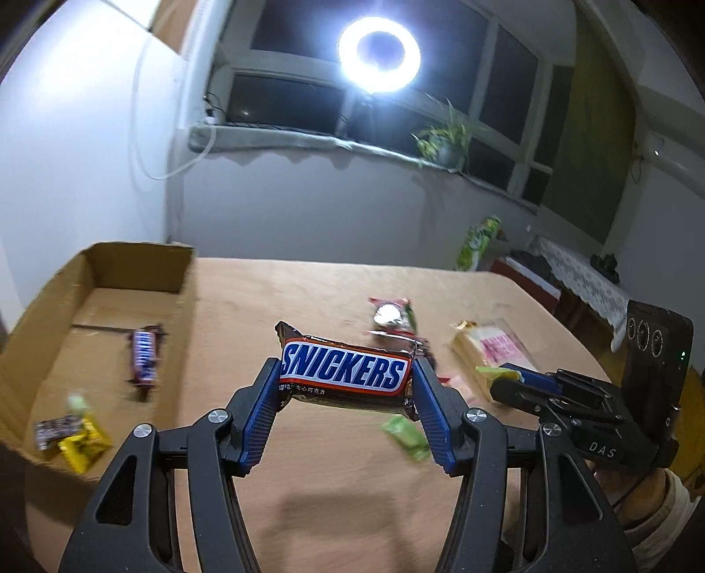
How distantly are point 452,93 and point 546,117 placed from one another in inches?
41.81

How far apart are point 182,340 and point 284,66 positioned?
5.011 feet

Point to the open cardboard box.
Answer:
[185,282]

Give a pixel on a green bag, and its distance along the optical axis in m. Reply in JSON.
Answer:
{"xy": [478, 242], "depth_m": 1.029}

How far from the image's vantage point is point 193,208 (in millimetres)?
675

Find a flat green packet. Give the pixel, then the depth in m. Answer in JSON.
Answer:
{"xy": [405, 436], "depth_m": 0.202}

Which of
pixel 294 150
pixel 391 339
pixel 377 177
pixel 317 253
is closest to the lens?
pixel 391 339

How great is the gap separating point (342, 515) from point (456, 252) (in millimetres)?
1142

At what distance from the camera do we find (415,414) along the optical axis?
0.111 metres

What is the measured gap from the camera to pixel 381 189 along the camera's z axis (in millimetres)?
843

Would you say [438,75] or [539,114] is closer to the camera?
[438,75]

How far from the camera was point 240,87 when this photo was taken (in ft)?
3.484

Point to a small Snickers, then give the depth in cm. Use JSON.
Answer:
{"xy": [144, 356], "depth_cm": 18.0}

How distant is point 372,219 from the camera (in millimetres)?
893

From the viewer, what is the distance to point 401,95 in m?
1.317

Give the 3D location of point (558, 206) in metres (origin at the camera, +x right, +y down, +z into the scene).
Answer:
(1.134, -0.469, 1.080)

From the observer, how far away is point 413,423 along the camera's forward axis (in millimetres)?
217

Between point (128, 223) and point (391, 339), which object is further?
point (128, 223)

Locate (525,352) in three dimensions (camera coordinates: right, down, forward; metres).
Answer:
(0.227, 0.075, 0.285)

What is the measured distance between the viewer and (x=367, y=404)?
10.8 centimetres

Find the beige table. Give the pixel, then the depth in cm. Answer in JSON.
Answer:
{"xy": [309, 463], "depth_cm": 17.1}

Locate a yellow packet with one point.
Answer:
(83, 443)

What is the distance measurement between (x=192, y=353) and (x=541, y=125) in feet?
8.998
